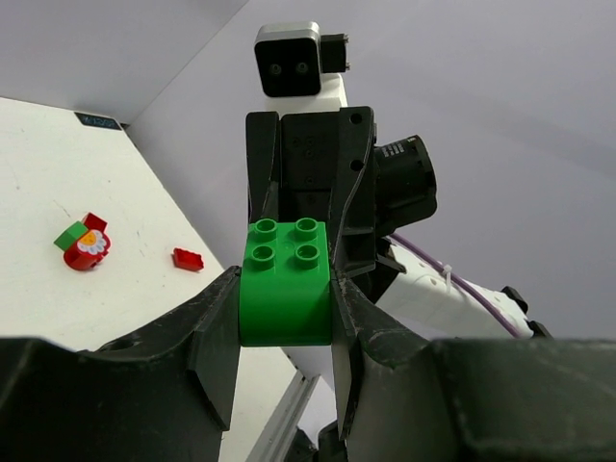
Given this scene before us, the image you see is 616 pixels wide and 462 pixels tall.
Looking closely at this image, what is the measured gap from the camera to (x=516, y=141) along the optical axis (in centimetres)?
68.3

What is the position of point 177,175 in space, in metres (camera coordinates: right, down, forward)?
(-0.293, -0.140, 0.896)

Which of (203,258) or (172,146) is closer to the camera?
(203,258)

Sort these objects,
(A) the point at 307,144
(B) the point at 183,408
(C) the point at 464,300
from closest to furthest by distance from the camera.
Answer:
(B) the point at 183,408
(A) the point at 307,144
(C) the point at 464,300

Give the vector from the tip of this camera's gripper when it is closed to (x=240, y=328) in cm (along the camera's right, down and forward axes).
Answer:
(-1.5, 1.5, -2.1)

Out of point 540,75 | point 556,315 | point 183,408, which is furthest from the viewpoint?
point 556,315

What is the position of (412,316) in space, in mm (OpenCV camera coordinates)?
(116, 85, 392)

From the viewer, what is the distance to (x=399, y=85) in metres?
0.727

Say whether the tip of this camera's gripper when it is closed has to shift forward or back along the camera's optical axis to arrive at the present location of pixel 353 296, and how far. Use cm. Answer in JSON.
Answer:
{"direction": "back", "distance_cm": 3.9}

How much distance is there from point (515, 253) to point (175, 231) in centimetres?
66.8

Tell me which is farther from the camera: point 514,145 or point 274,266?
point 514,145

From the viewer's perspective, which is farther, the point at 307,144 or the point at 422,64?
the point at 422,64

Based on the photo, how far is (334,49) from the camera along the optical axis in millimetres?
241

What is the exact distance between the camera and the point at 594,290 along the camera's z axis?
2.231ft

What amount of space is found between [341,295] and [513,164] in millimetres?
706

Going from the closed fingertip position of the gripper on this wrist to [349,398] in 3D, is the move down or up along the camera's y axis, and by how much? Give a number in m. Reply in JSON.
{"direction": "down", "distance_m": 0.022}

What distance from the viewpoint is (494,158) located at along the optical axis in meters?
0.697

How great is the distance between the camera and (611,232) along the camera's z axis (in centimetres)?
66.0

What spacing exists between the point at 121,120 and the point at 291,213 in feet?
2.594

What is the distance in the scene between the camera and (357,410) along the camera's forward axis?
78 mm

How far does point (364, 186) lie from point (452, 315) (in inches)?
9.06

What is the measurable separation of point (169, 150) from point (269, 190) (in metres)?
0.755

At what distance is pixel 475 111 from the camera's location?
695mm

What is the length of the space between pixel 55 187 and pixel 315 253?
601 mm

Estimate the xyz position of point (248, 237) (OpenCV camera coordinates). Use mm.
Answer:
(-21, 1, 152)

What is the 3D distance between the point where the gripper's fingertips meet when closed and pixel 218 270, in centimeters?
69.8

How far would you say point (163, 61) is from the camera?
0.788 m
